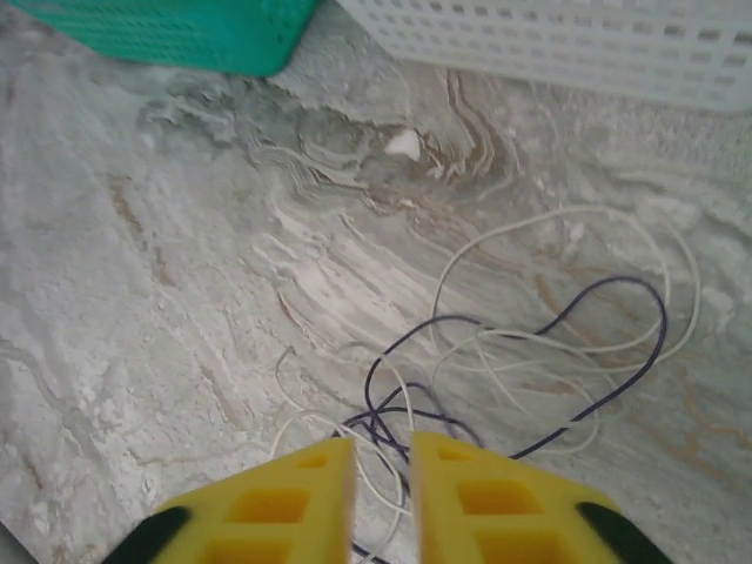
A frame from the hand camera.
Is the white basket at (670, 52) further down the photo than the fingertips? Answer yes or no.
No.

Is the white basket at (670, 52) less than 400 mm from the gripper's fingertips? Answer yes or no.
yes

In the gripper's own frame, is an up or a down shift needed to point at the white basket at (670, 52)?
You'd move up.

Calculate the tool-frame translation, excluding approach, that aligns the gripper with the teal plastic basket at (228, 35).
Go 3.4 in left and 3.5 in up.

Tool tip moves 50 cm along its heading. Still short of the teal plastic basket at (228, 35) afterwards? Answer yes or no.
no

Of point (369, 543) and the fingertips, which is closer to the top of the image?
The fingertips are nearer the top of the image than point (369, 543).

